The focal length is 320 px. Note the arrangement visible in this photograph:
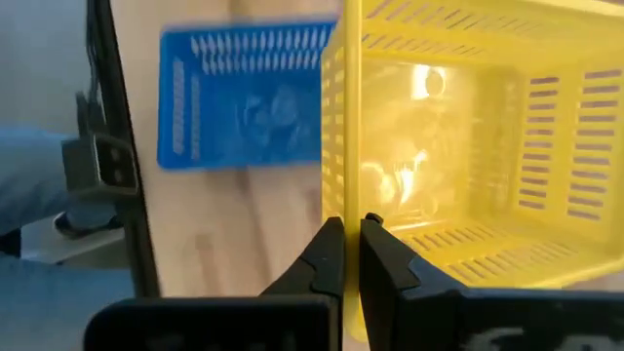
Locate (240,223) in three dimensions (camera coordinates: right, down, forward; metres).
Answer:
(-0.066, 0.041, 0.272)

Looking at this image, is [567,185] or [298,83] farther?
[298,83]

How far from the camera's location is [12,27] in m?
1.113

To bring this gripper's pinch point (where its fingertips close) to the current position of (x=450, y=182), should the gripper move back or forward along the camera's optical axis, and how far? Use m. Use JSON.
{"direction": "forward", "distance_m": 0.093}

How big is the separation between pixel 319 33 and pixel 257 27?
4.8 cm

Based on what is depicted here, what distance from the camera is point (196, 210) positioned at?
275mm

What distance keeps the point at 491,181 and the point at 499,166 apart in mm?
12

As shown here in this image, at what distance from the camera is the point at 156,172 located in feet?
0.921

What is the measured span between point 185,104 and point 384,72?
167 millimetres

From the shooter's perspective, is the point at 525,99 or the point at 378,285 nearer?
the point at 378,285

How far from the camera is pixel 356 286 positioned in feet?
0.312

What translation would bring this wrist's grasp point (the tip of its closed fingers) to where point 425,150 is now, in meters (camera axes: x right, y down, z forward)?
(0.057, -0.035, 0.085)

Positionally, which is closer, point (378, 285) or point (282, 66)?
point (378, 285)

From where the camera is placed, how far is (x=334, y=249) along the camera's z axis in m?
0.079

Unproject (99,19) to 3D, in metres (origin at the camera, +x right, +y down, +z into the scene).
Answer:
(-0.212, -0.153, 0.305)

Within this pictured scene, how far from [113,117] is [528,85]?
1.103 ft

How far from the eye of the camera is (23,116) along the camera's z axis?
3.481ft

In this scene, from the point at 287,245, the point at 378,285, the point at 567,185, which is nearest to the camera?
the point at 378,285

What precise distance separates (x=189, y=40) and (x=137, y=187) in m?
0.131

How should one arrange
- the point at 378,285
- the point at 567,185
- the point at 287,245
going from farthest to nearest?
1. the point at 287,245
2. the point at 567,185
3. the point at 378,285

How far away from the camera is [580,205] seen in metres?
0.189

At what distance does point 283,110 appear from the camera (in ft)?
0.949

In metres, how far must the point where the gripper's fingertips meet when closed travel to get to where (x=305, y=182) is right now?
0.170

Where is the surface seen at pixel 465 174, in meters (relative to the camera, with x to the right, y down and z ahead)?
(0.097, -0.002, 0.206)

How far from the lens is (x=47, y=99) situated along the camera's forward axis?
42.17 inches

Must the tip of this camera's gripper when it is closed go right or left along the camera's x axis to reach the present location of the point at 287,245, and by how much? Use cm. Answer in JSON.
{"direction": "left", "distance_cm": 3.6}

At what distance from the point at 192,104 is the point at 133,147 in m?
0.071
